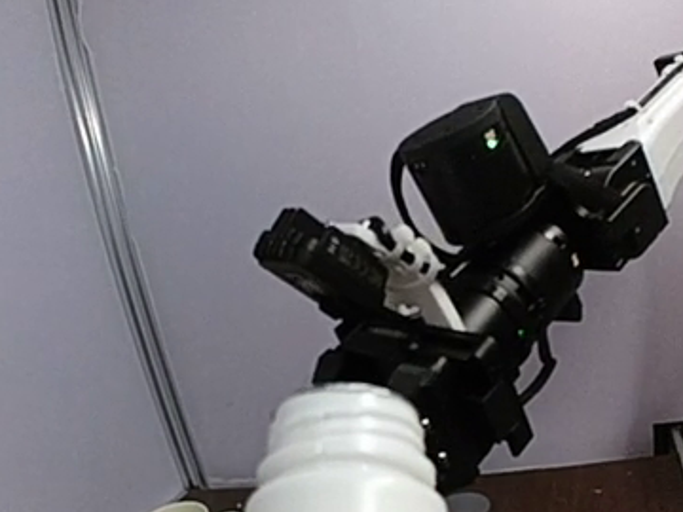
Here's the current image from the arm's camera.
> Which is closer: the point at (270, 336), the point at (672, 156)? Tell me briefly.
The point at (672, 156) is closer to the camera.
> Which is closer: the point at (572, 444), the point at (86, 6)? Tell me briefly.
The point at (572, 444) is closer to the camera.
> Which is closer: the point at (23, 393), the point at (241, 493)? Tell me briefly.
The point at (23, 393) is closer to the camera.
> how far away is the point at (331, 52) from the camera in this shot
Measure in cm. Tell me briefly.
Depth: 79.8 cm.
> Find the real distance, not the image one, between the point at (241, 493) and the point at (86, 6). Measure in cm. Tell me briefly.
~78.6 cm
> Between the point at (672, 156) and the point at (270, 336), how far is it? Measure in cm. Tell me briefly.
roughly 63.5 cm
